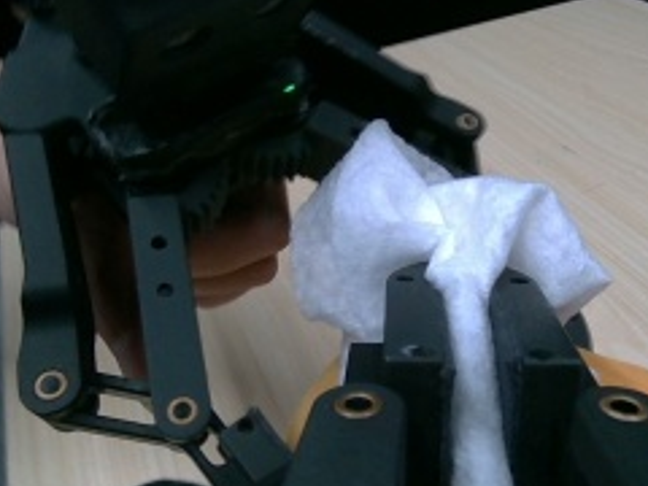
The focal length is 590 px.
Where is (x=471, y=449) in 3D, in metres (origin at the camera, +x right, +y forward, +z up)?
(0.020, 0.077, -0.028)

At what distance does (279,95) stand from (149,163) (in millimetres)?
34

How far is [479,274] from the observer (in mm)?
92

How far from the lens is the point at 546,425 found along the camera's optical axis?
0.233ft

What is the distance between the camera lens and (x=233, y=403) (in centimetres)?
25.5

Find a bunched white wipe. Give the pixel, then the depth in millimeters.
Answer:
(433, 228), 97 millimeters

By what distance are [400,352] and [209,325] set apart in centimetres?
23.1

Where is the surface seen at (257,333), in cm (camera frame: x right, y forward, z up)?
(-3.1, 28.6, -4.3)

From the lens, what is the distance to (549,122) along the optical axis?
15.93 inches

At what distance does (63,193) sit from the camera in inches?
5.14

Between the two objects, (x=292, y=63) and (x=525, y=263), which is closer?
(x=525, y=263)

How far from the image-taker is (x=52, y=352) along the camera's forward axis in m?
0.115

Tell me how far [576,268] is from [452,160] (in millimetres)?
50

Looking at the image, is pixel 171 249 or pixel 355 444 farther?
pixel 171 249

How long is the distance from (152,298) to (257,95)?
5.2 centimetres

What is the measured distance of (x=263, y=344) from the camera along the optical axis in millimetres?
280

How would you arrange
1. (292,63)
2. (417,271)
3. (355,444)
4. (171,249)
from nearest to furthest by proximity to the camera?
(355,444), (417,271), (171,249), (292,63)

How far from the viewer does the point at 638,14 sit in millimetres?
544
